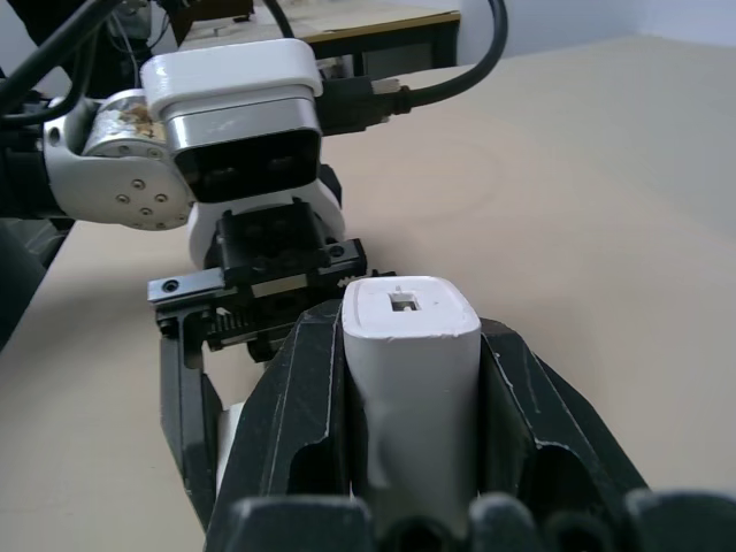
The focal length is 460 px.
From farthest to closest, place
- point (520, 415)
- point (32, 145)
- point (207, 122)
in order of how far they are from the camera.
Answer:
1. point (32, 145)
2. point (207, 122)
3. point (520, 415)

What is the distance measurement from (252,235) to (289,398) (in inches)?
4.20

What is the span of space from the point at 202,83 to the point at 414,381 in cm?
9.7

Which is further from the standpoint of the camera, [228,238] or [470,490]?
[228,238]

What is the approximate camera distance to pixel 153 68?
4.75 inches

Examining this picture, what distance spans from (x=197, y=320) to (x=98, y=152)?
11.3cm

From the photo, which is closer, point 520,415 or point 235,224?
point 520,415

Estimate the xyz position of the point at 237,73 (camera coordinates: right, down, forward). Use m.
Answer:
(-0.033, -0.054, 0.122)

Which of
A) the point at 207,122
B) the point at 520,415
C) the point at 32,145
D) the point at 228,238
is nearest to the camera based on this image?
the point at 520,415

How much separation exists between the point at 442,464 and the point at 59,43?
0.15 meters

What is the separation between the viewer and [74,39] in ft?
0.42

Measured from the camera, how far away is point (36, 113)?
20.3 cm

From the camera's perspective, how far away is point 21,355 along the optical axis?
9.69 inches

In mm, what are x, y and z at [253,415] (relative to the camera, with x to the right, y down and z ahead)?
(-15, 19, 61)

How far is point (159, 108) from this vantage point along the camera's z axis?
0.12 meters

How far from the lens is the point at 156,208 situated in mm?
234

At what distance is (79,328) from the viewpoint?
10.31 inches

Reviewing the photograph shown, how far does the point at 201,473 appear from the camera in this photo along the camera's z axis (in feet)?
0.40

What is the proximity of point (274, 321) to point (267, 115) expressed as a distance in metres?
0.08

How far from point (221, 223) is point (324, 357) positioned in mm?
109

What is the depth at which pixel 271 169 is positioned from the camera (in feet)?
0.47

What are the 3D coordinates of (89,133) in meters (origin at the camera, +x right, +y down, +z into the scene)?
(-0.137, -0.070, 0.226)

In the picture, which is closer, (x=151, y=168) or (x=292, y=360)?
(x=292, y=360)
